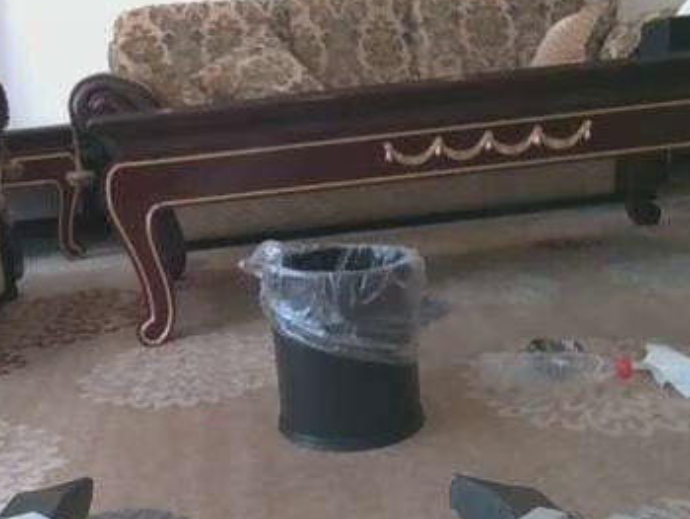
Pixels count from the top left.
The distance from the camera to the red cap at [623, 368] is 128.4 centimeters.
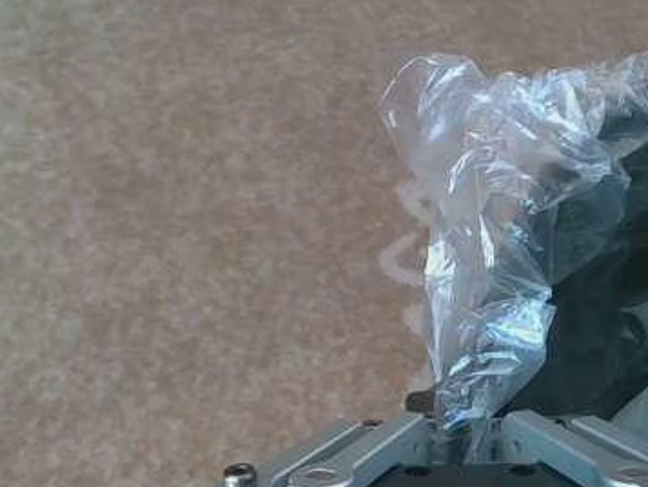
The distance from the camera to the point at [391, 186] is 53.2 centimeters.
